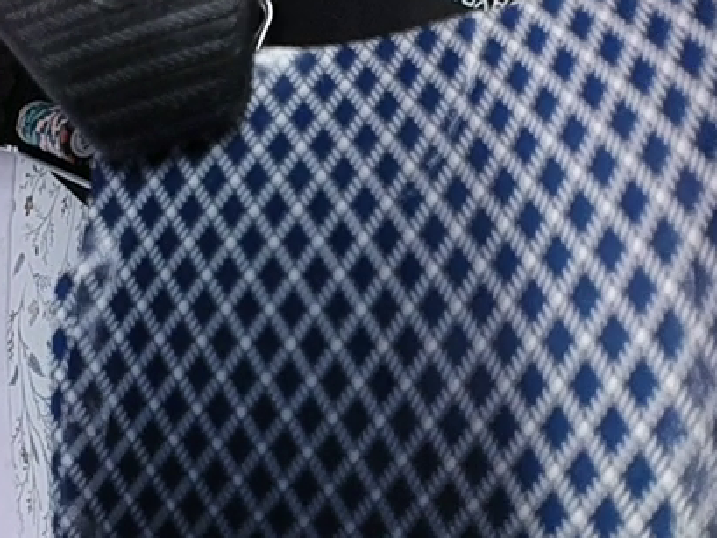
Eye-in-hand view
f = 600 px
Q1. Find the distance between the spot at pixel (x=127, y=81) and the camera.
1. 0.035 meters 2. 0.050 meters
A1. 2. 0.050 meters

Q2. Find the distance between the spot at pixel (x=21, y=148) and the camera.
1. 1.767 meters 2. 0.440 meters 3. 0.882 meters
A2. 2. 0.440 meters

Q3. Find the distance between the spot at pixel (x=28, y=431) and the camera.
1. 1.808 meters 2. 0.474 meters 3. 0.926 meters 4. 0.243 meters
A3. 2. 0.474 meters

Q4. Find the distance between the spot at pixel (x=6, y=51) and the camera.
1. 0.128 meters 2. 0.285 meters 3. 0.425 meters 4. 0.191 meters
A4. 3. 0.425 meters

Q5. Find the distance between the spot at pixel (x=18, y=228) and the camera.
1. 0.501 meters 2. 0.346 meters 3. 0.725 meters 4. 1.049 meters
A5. 1. 0.501 meters

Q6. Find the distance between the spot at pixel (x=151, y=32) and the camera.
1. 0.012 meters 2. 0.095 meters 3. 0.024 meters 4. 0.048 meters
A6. 4. 0.048 meters

